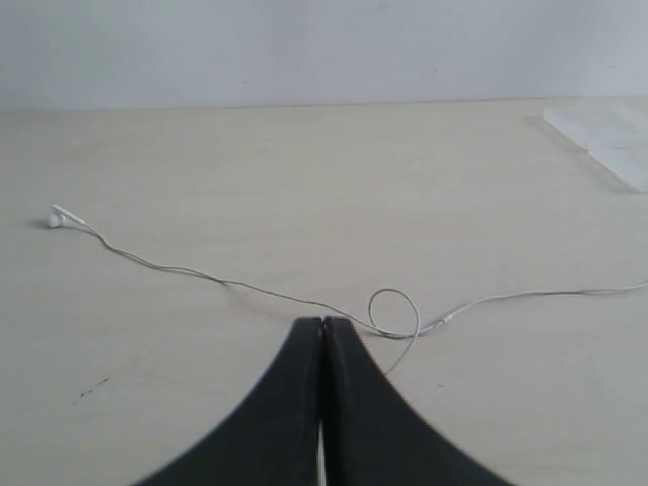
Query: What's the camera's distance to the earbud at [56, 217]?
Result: Maybe 45.6 cm.
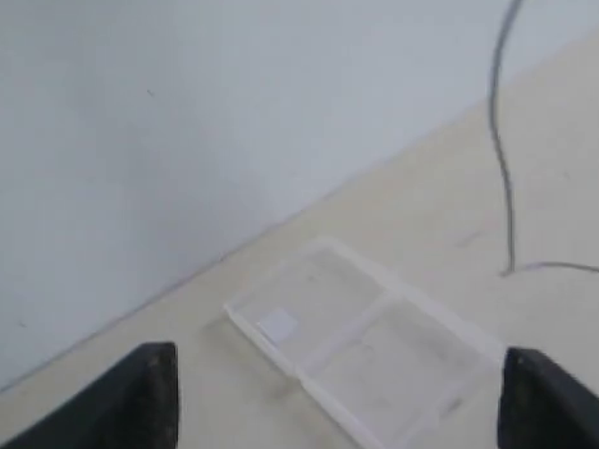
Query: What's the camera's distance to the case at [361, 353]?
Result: Maybe 45.8 cm.
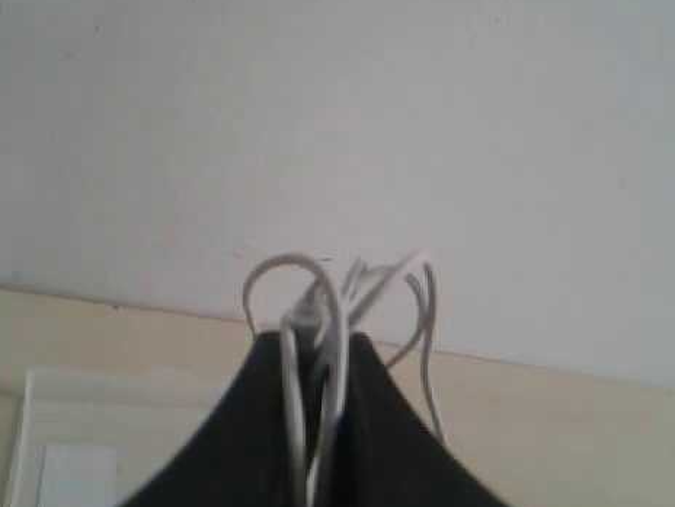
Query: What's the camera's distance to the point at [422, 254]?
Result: Maybe 35.3 cm.
